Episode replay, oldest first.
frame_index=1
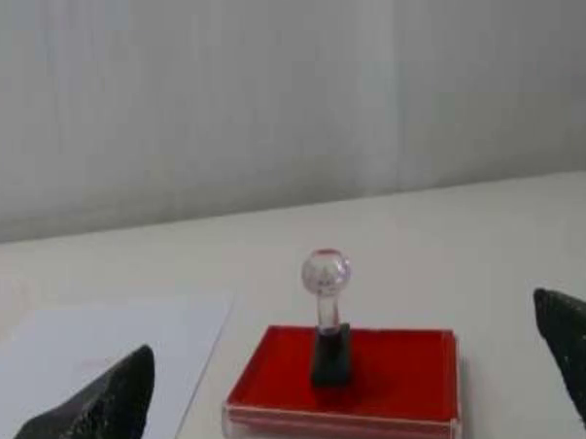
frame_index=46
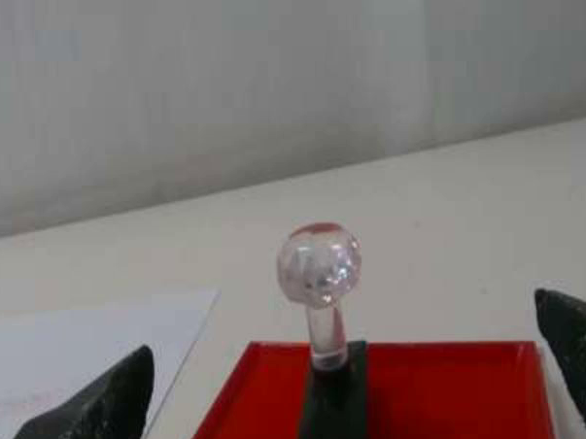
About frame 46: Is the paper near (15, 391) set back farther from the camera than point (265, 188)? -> No.
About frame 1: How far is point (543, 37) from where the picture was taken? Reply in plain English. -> Point (543, 37) sits 61.0 cm from the camera.
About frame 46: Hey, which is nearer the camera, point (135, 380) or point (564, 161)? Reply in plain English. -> From the camera's viewpoint, the closer of point (135, 380) and point (564, 161) is point (135, 380).
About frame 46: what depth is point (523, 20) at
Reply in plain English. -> The image puts point (523, 20) at a depth of 50.2 cm.
